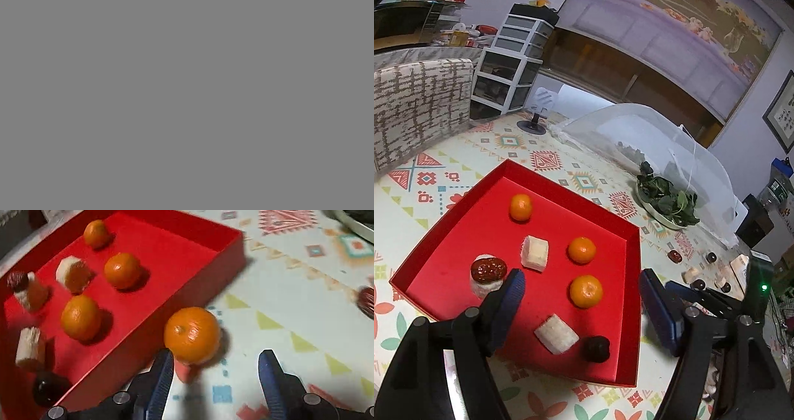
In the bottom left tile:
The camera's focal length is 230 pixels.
- How far should the jaws open to grab the loose tangerine at 192,334, in mm? Answer in a sentence.
- From the image, the width of the loose tangerine at 192,334 is estimated at 35 mm.
